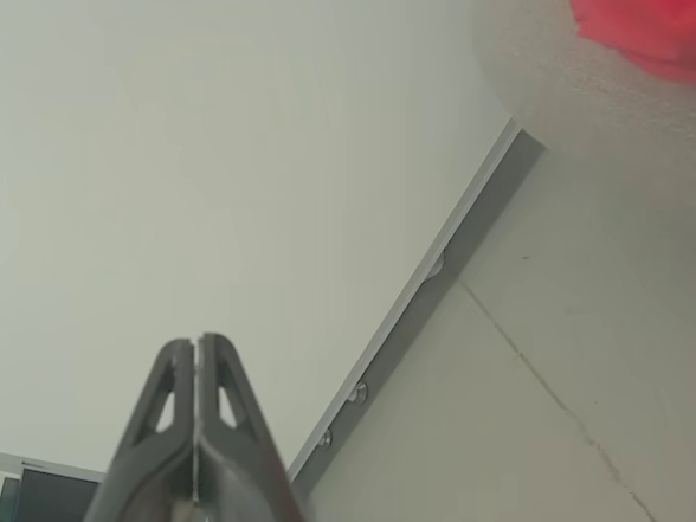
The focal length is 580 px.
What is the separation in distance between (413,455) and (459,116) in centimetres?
45.9

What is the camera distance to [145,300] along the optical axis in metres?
0.74

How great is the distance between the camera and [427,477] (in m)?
0.82

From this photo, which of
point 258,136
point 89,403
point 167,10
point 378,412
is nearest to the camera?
point 167,10

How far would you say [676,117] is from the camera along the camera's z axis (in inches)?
10.00

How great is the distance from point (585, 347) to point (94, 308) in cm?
57.8

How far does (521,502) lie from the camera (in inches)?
26.99

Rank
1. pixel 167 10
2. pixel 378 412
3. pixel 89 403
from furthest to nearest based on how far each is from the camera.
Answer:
1. pixel 378 412
2. pixel 89 403
3. pixel 167 10

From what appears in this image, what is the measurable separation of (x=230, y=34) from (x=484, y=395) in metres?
0.53

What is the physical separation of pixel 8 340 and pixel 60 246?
16.5 cm

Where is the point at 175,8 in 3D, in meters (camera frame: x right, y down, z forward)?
(-0.177, -0.264, 0.599)

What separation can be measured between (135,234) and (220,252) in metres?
0.11

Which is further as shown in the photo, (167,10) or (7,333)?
(7,333)

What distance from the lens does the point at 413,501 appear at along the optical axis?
829 millimetres

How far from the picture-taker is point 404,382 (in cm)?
93.1

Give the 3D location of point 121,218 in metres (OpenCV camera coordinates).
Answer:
(-0.274, -0.055, 0.678)

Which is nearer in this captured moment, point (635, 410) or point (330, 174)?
point (635, 410)

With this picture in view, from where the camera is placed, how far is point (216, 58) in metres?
0.64

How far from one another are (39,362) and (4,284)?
0.438ft

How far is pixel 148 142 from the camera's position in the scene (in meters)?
0.65

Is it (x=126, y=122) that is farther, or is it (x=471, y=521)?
(x=471, y=521)

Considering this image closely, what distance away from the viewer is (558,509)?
648mm

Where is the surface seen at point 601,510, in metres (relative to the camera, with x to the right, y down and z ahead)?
(0.235, 0.239, 0.609)
